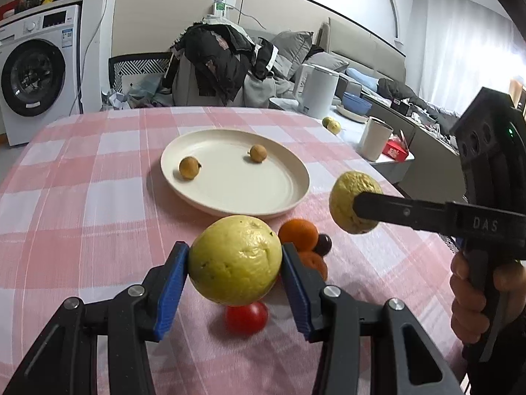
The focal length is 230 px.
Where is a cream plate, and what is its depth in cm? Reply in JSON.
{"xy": [231, 184], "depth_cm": 29.4}
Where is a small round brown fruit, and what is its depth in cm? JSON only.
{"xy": [189, 167], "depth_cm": 27.4}
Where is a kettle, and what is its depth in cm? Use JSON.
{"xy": [318, 81], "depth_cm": 81.8}
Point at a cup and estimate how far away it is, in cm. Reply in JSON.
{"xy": [376, 134], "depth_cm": 62.1}
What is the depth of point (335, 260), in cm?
22.2
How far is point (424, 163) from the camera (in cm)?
88.2
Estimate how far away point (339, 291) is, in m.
0.08
